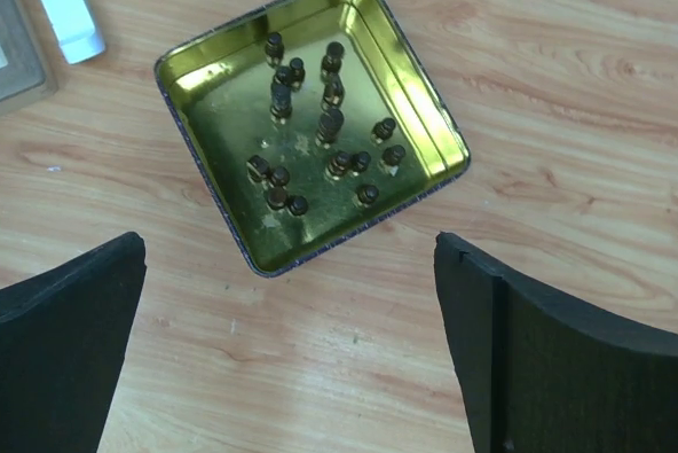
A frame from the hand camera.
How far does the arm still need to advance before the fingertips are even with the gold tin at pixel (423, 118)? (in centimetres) Approx. 20.1 centimetres
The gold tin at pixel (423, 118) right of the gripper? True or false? True
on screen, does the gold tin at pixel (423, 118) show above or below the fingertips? Above
